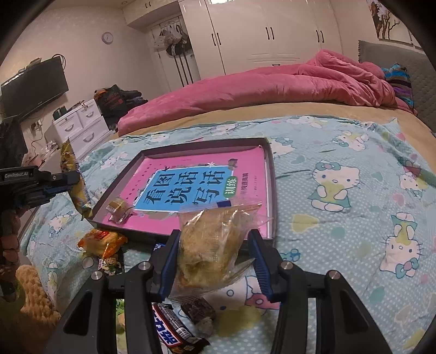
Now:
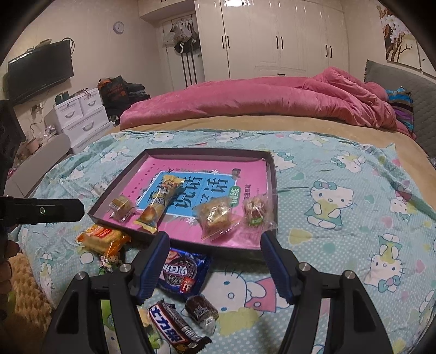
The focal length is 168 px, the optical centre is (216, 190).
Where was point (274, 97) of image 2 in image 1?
[268, 86]
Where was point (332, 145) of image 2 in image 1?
[332, 125]
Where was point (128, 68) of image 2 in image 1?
[121, 76]
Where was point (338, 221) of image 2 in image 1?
[346, 203]
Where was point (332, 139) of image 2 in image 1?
[331, 119]
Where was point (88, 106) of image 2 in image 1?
[86, 117]
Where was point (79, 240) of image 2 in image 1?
[79, 245]
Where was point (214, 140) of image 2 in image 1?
[210, 134]
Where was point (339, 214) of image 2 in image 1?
[346, 195]
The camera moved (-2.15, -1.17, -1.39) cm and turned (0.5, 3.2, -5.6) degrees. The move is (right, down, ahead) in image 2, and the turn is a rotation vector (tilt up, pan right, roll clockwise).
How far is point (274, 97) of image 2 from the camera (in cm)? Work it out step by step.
In image 1: (268, 86)
Lens distortion: too large to triangulate
Depth ≈ 58.8 cm
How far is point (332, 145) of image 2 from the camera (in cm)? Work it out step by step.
In image 1: (332, 125)
Lens distortion: too large to triangulate
Depth ≈ 39.0 cm
